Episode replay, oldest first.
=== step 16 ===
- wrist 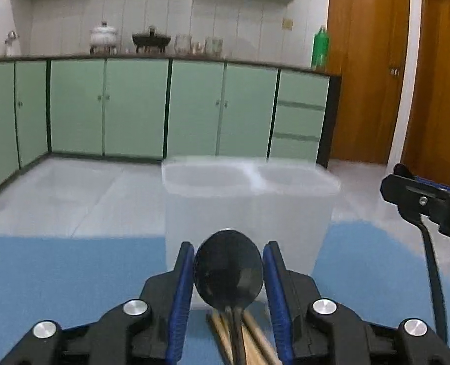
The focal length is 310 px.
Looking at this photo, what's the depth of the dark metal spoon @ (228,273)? 0.12 metres
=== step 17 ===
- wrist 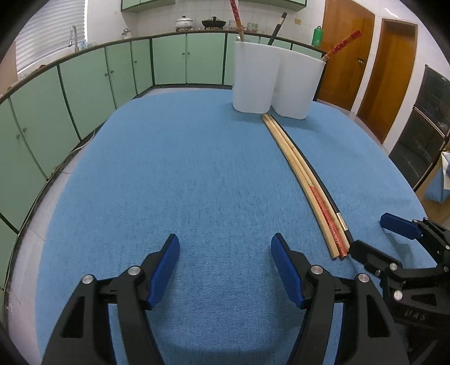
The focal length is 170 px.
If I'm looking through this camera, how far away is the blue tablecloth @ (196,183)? 0.16 metres
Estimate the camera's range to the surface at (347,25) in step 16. 2.30 metres
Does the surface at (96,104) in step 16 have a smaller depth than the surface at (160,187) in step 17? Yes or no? No
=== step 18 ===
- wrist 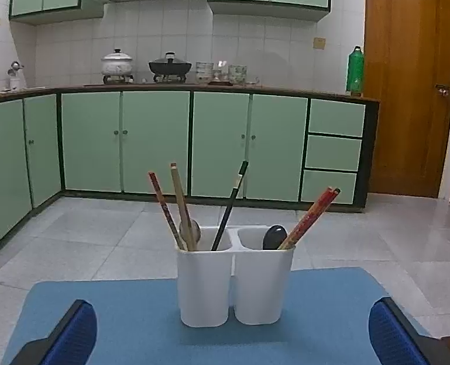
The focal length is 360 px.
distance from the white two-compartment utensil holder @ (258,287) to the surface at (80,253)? 1.43 metres
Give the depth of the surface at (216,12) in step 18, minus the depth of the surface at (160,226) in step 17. 2.33 metres
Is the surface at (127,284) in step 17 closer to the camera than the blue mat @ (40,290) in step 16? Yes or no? Yes
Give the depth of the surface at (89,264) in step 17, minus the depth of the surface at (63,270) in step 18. -1.38 metres
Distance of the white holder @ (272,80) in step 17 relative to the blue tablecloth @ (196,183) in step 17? 0.20 metres
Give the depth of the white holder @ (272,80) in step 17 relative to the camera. 0.22 metres
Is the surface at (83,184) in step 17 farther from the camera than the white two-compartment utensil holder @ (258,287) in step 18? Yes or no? No
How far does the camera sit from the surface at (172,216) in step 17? 0.13 metres
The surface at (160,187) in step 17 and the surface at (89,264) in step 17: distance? 0.10 metres
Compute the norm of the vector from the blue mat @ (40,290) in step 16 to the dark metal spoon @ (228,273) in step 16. 0.22 metres
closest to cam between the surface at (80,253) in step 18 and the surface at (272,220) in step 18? The surface at (80,253) in step 18
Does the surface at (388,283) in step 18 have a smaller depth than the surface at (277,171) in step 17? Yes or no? No
